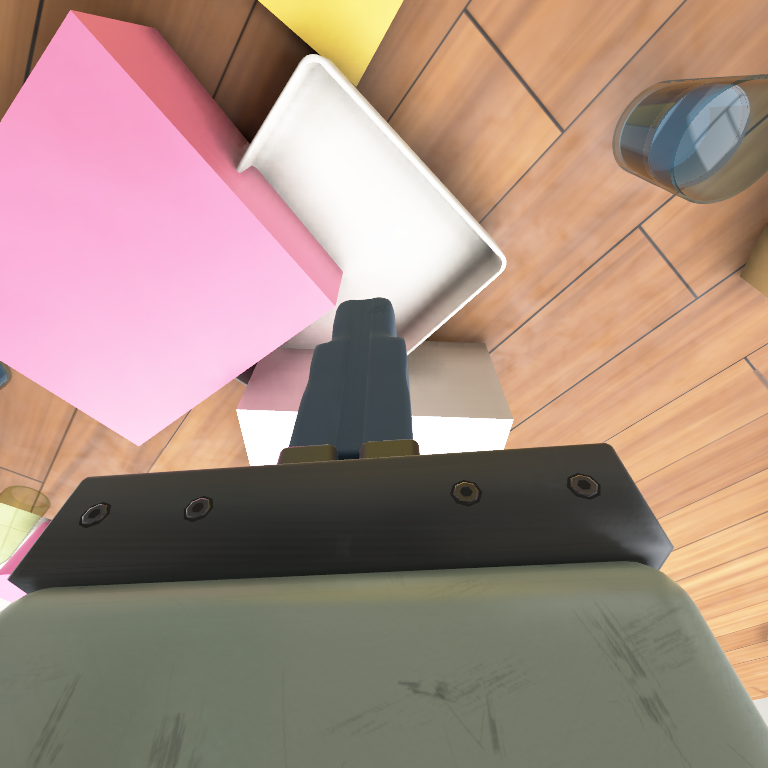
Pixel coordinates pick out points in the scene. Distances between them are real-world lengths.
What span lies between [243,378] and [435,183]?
0.868 ft

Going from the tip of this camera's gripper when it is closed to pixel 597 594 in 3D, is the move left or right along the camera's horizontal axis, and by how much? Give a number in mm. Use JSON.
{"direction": "right", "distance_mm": 31}

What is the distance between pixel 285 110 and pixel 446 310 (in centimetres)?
20.4

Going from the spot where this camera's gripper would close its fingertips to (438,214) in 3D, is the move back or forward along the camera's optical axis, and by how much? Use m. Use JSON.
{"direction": "forward", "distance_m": 0.195}

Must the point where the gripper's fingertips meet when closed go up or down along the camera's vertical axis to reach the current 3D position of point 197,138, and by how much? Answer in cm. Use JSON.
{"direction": "up", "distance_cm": 14.5}

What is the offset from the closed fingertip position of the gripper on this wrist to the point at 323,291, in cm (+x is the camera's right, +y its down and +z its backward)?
(-4.3, -5.4, -16.4)

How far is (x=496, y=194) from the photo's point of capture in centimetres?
36.2

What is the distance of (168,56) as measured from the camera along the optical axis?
28.8 cm

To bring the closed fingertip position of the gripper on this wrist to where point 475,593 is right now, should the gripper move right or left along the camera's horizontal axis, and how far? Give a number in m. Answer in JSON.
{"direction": "right", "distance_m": 0.017}

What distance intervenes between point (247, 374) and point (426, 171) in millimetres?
266

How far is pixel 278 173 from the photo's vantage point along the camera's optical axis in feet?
1.08

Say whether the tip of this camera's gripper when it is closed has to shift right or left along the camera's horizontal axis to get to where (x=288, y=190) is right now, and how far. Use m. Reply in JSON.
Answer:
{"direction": "left", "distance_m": 0.076}

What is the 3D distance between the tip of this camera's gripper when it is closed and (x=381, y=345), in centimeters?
3.8

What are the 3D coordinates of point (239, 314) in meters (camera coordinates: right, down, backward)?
(-0.120, -0.058, -0.327)

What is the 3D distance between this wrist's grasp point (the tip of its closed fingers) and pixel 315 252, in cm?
22.0

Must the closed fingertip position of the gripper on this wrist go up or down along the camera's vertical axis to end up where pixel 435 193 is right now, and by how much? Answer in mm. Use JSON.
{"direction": "up", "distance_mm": 143}

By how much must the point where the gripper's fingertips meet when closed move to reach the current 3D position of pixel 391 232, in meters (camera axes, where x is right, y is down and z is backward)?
(0.013, -0.117, -0.205)

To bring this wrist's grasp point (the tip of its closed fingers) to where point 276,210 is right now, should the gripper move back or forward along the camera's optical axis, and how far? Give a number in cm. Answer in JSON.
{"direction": "forward", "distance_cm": 16.5}

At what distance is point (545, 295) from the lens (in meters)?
0.42

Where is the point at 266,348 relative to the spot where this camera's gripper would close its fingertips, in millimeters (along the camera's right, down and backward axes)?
(-98, -11, -195)
